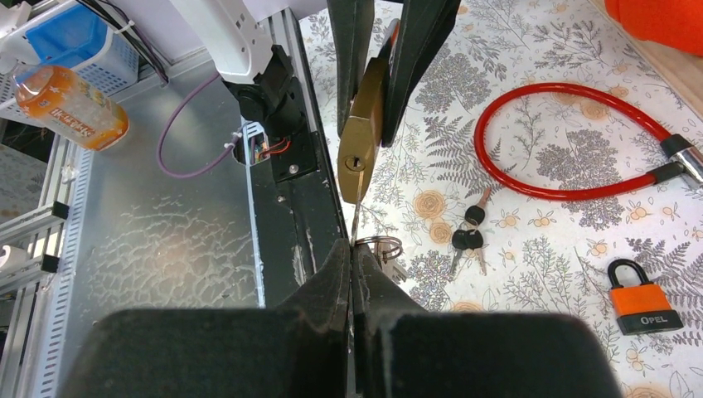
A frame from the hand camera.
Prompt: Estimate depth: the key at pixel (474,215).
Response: roughly 433 mm

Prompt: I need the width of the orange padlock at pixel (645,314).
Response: roughly 45 mm

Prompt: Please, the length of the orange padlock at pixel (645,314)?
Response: roughly 70 mm

